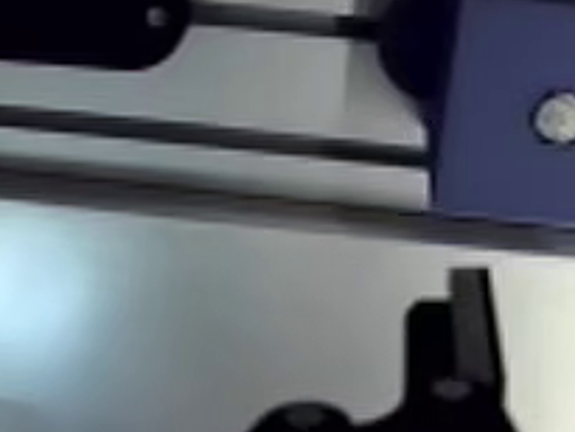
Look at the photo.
**Is the blue block at pixel (545,85) less than 20 cm out from the lens? True or false?**
False

**Is the smooth plate at pixel (206,338) less than 31 cm out from the lens? True or false?**
False

**Is point (427,385) less than 20 cm out from the lens? True or false?**
True

**Is point (144,102) less than 30 cm out from the lens? True or false?**
False

**Is point (562,164) less than 15 cm out from the lens? True or false?**
False

**Is point (352,96) less than 20 cm out from the lens? True or false?**
False

